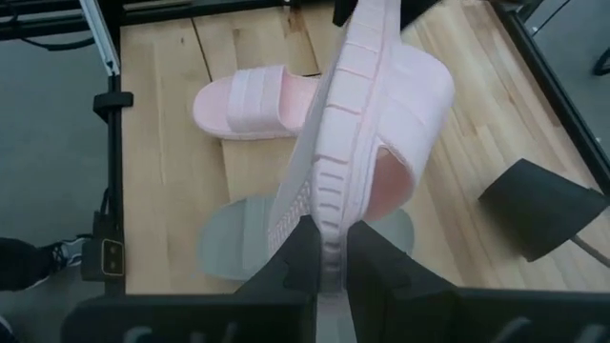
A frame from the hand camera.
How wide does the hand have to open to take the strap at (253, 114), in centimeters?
The strap at (253, 114) measures 6.8 centimeters across.
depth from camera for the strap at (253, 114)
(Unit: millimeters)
The strap at (253, 114) is at a depth of 396 millimeters.
